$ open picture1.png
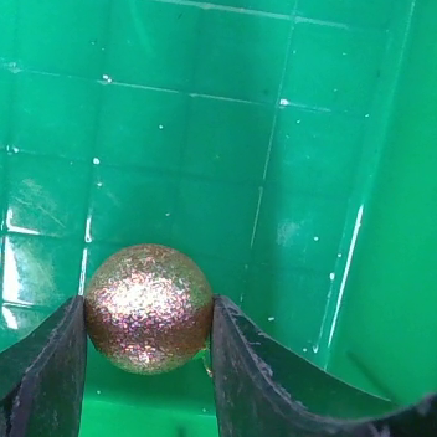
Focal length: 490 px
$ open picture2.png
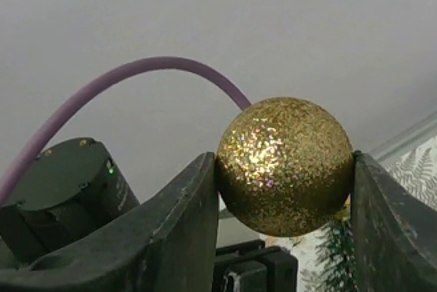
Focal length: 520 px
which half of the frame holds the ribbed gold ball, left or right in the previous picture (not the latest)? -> left
